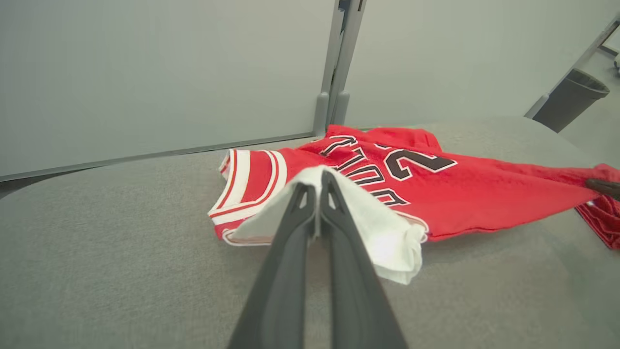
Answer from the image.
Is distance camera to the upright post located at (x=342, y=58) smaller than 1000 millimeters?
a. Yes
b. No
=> a.
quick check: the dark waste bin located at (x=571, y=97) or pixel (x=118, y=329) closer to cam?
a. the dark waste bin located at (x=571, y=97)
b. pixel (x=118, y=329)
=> b.
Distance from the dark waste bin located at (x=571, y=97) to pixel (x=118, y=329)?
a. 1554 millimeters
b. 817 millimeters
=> a.
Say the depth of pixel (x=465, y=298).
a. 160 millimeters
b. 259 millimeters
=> b.
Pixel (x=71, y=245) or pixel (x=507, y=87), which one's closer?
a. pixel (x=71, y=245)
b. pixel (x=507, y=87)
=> a.
